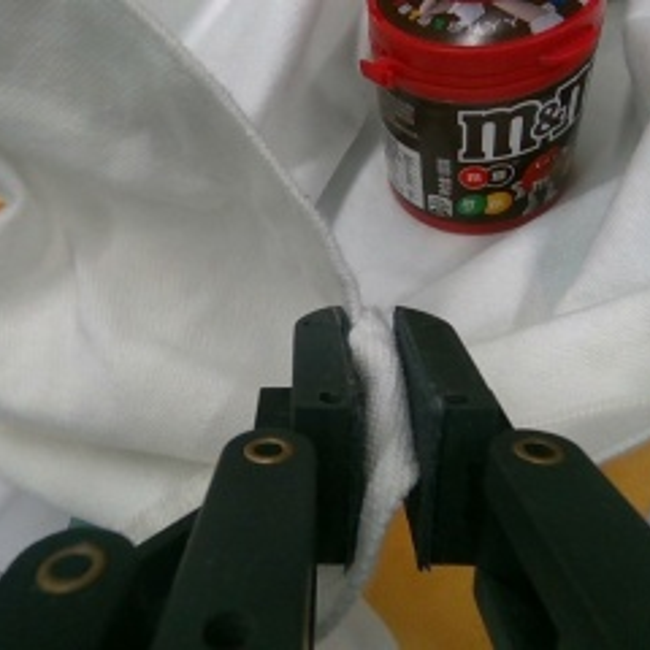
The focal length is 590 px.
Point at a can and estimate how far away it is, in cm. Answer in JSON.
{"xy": [478, 66], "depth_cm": 14.6}
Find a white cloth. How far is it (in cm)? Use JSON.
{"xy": [155, 128], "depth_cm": 11.8}
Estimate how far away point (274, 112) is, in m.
0.187
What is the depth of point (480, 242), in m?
0.199
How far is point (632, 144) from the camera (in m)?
0.204
